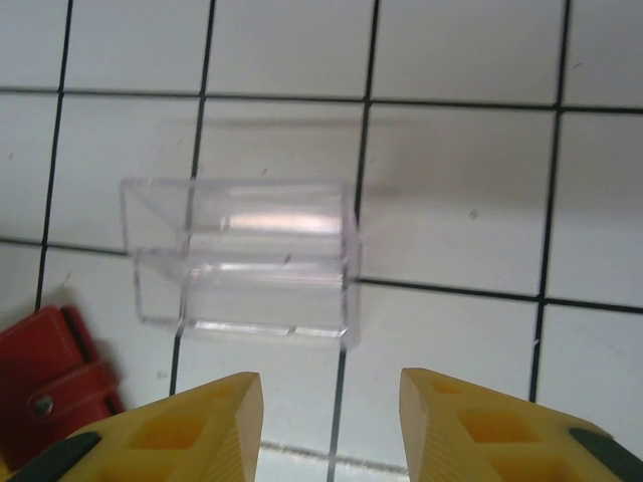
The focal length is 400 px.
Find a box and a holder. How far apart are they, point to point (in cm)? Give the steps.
Box: at (241, 261), depth ≈ 23.1 cm
Holder: at (266, 298), depth ≈ 22.8 cm
Difference across the image ≈ 2.6 cm
Depth difference = 23.1 − 22.8 = 0.3 cm
Distance = √(difference across the image² + depth difference²) = √(2.6² + 0.3²) = 2.6 cm
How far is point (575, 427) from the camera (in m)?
0.063
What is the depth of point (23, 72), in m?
0.261
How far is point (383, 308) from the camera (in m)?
0.217
